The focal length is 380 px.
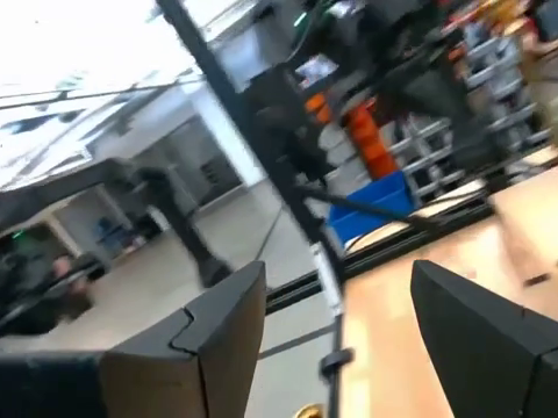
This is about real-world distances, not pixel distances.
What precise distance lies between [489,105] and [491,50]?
29.7 cm

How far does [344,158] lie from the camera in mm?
2911

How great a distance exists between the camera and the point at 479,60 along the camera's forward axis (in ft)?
6.538

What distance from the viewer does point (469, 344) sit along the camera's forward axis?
0.238ft

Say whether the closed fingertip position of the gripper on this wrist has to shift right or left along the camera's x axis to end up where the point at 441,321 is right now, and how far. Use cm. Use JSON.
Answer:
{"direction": "right", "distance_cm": 2.0}

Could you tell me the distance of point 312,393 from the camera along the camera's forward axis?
56.6cm

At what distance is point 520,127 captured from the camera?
6.779 ft

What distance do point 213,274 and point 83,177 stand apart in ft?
1.066

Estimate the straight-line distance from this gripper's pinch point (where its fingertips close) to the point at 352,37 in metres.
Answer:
0.375

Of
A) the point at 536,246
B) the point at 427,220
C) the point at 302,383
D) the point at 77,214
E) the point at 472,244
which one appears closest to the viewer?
the point at 536,246

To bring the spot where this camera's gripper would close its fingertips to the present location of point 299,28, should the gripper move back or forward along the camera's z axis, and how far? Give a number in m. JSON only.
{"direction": "forward", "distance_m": 0.293}

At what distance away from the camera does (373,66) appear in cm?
39.8

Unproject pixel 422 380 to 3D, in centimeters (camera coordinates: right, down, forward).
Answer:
(18.6, 22.1, 47.1)

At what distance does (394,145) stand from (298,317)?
1.893 m

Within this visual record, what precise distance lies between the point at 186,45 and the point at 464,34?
187.7 centimetres

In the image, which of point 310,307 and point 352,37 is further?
point 310,307

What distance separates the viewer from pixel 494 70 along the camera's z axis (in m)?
1.973

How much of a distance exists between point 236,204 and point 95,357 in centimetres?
590.3

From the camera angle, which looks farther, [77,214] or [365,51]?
[77,214]

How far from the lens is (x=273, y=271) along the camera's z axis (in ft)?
11.165

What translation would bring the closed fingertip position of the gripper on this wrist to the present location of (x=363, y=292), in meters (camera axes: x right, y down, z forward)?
(0.149, 0.144, 0.621)

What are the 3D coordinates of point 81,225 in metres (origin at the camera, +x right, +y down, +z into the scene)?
(-2.713, 0.235, 5.348)

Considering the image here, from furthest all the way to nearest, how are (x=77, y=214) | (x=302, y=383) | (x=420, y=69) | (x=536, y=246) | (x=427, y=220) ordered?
(x=77, y=214) > (x=427, y=220) > (x=302, y=383) > (x=420, y=69) > (x=536, y=246)

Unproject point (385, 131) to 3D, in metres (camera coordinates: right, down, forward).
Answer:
(0.711, -0.514, 2.466)

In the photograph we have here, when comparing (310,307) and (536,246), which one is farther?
(310,307)

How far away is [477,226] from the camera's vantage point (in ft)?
2.289
